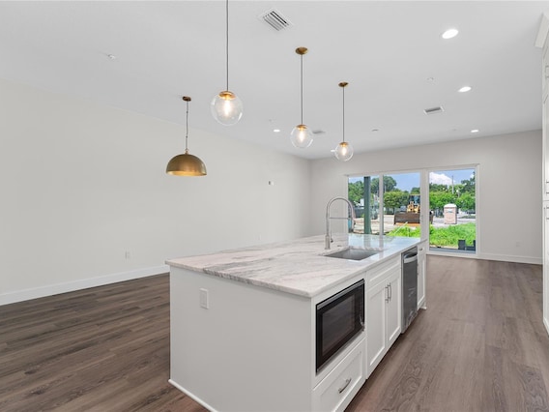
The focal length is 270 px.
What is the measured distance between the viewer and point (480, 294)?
3736 mm

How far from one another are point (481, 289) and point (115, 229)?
5.78 metres

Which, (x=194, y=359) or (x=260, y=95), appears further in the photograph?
(x=260, y=95)

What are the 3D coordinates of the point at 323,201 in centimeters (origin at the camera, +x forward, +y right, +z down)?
(875, 159, -14)

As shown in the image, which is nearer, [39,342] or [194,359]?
[194,359]

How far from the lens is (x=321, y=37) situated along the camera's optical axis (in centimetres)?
252

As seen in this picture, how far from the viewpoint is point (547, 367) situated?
2019 millimetres

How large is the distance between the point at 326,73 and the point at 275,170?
4.59 meters

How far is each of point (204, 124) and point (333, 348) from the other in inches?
191

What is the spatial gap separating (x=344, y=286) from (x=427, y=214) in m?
6.34

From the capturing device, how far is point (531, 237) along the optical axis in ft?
18.4

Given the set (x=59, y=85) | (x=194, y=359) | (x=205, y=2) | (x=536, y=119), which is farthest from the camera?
(x=536, y=119)

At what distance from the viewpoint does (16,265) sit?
364cm

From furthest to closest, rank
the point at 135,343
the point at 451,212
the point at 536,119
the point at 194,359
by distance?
the point at 451,212
the point at 536,119
the point at 135,343
the point at 194,359

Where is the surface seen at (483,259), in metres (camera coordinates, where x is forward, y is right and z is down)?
(6.13, 4.85, 1.24)

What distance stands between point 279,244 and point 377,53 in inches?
86.8

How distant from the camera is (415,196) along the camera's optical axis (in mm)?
7054

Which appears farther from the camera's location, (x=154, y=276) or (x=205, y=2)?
(x=154, y=276)

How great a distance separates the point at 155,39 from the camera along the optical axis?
2.64 m

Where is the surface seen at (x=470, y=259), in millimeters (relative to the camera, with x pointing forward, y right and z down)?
(6167, 4560, 1247)

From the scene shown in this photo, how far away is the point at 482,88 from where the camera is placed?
3575 millimetres

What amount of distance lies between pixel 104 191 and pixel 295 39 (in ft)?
12.1

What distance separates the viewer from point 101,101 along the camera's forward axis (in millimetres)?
4240
